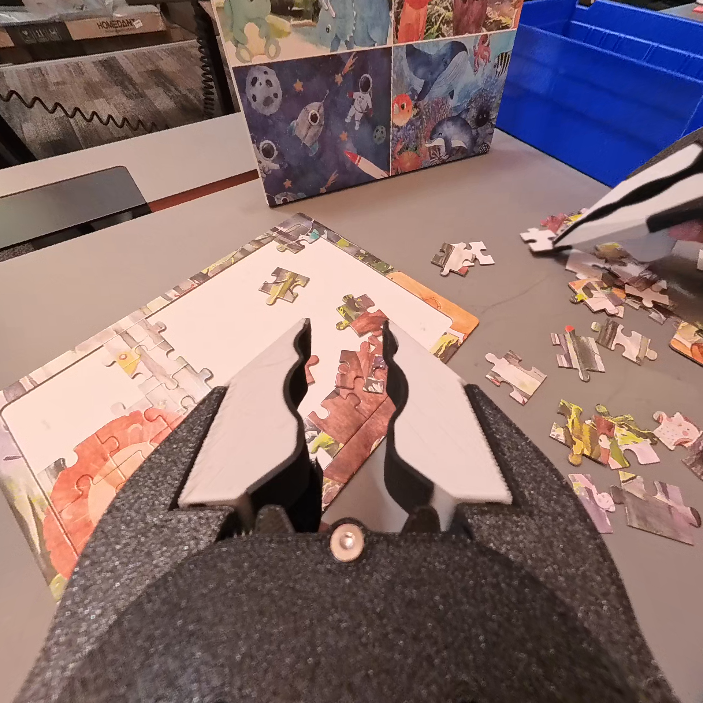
Query: How far from the puzzle tray at pixel (448, 304) is the spot at pixel (260, 573)? Roughly is fine.
Result: Around 0.24 m.
Query: Check whether the distance from the camera to the puzzle tray at pixel (448, 304) is below 0.2 m.
Result: Nope.
Query: Looking at this photo, what's the depth of the spot at pixel (260, 573)? Roughly is fine.
Result: Around 0.05 m.
